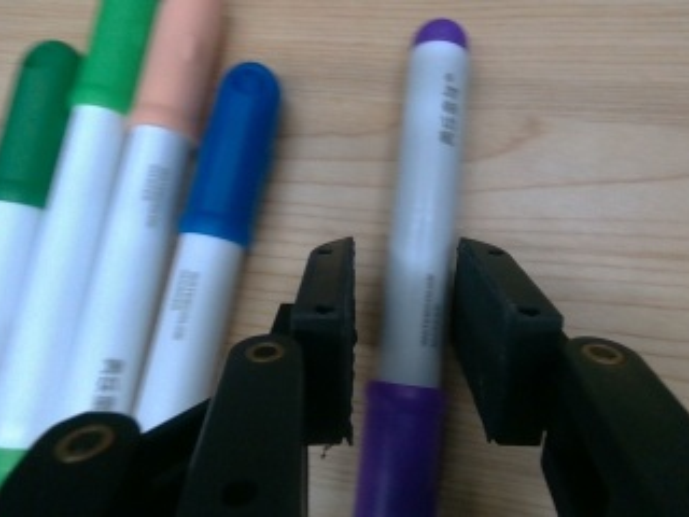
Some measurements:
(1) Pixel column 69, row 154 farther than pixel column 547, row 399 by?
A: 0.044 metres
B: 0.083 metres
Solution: A
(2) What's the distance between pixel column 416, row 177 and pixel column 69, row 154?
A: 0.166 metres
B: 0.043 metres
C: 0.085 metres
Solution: C
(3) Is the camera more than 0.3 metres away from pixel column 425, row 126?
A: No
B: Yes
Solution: A
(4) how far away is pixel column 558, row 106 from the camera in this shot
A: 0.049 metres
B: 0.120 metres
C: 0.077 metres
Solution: B
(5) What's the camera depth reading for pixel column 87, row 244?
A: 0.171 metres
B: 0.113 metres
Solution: B
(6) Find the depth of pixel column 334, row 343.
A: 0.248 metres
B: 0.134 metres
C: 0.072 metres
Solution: C
